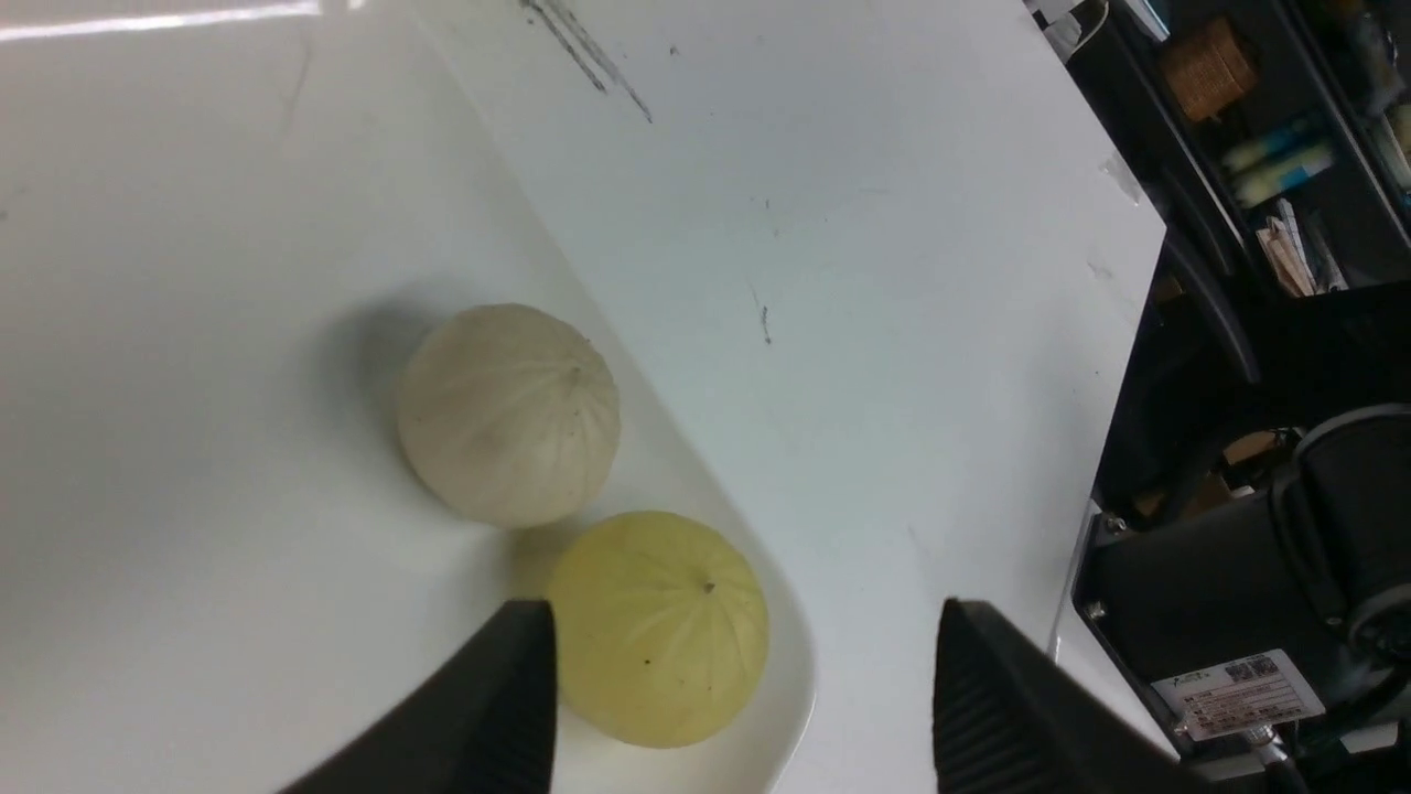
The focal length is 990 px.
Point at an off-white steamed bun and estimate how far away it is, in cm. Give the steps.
Location: (508, 414)
Endpoints: (450, 507), (571, 325)
Apparent span = √((571 − 450)² + (507 − 325)²) = 219 px
Real span ≈ 4.6 cm
Depth = focal length × real span / apparent span = 990 × 4.6 / 219 = 20.8 cm
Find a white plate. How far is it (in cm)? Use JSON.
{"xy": [165, 330], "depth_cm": 18.6}
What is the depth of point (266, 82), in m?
0.22
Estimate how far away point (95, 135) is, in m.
0.19
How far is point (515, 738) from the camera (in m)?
0.10
